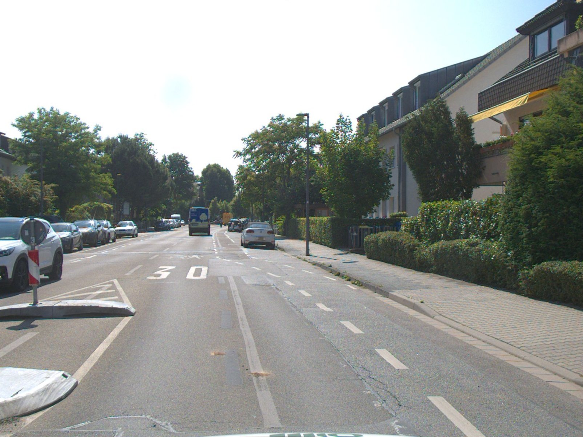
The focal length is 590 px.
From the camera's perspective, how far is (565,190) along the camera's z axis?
10.9m

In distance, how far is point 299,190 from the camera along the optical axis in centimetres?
4849

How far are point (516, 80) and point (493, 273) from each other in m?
10.9

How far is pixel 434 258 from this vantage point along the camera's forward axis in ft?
52.8

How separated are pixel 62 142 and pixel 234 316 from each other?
44265 mm

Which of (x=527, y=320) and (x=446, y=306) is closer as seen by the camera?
(x=527, y=320)

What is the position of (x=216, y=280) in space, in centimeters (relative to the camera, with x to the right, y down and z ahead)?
(-198, 158, 1555)

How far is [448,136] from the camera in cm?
2292

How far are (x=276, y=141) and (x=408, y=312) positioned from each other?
41055 millimetres

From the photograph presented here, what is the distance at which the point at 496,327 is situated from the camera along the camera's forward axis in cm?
897

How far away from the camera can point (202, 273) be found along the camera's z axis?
1772 cm

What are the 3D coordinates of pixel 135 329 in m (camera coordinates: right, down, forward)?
(-2.28, 1.54, 8.55)

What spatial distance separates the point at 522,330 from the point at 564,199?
3.44 m

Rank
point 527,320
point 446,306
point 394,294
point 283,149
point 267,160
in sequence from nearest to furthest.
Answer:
1. point 527,320
2. point 446,306
3. point 394,294
4. point 283,149
5. point 267,160

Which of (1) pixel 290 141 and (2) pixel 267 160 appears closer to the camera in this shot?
(1) pixel 290 141

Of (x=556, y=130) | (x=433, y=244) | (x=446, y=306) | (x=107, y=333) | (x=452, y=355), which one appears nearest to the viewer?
(x=452, y=355)

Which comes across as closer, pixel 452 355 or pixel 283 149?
pixel 452 355

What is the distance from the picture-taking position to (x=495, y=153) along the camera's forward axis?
2147cm

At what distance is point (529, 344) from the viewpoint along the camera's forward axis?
7.80 meters

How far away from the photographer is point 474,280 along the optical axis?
46.0ft

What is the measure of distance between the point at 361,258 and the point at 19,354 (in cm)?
1759

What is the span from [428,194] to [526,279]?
40.8ft

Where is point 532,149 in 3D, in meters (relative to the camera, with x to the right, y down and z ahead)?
(4.86, -1.33, 11.91)
